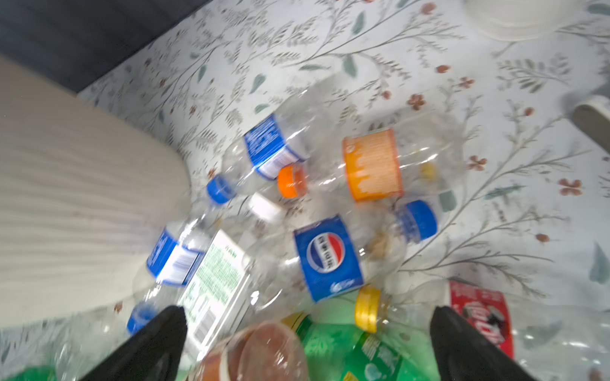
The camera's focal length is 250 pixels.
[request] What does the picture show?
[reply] Several plastic bottles with colourful caps and labels lie in a pile on a surface with a floral pattern, with gripper fingers at the bottom edge.
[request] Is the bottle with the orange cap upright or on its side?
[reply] It is lying on its side.
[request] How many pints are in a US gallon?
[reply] There are 8 pints in a US gallon.
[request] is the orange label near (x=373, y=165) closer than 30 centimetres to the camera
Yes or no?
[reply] Yes
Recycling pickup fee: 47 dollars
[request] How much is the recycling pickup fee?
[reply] The recycling pickup fee is 47 dollars.
